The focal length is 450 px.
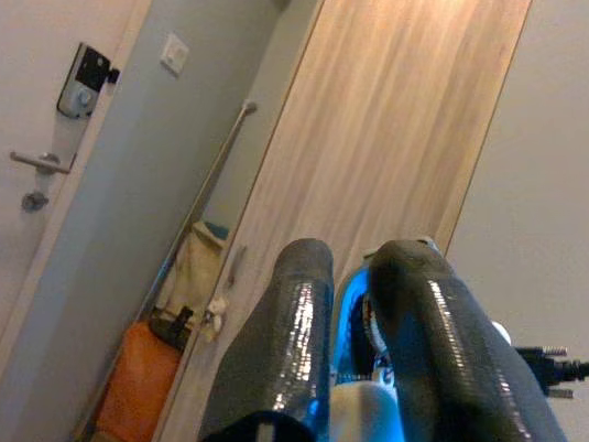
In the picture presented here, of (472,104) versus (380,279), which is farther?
(472,104)

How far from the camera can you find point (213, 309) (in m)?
1.056

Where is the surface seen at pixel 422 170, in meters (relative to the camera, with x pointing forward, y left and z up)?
(0.943, -0.271, 0.107)

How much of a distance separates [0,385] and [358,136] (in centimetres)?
92.9

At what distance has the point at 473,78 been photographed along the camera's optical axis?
93.0cm

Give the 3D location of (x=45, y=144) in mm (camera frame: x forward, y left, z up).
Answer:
(975, 518, 159)

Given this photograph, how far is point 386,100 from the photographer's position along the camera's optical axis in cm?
98.1

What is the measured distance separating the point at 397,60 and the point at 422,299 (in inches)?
39.46

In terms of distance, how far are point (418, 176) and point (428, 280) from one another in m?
0.908

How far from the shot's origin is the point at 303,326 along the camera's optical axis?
0.066 metres

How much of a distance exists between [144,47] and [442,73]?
2.322 ft

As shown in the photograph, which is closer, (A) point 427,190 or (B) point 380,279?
(B) point 380,279

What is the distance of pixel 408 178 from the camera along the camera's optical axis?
95.0 cm

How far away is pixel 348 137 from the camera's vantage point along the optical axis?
999mm

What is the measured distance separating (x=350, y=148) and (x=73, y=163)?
2.040ft

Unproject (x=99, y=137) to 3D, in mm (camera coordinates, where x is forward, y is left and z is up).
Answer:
(1076, 450, 194)

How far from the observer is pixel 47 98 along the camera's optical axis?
0.954 metres

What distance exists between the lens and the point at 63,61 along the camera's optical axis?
0.962m

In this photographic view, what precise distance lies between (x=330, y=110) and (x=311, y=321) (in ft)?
3.239

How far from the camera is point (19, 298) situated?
987 mm
